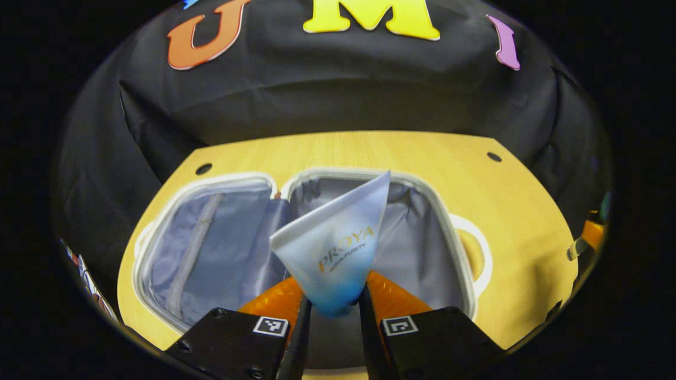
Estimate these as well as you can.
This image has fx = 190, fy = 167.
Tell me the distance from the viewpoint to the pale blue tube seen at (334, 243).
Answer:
Approx. 7.7 centimetres.
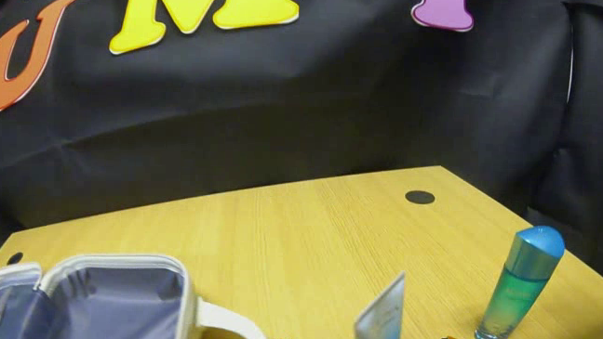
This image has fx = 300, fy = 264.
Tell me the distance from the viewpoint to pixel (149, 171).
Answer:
Approx. 48.9 centimetres.
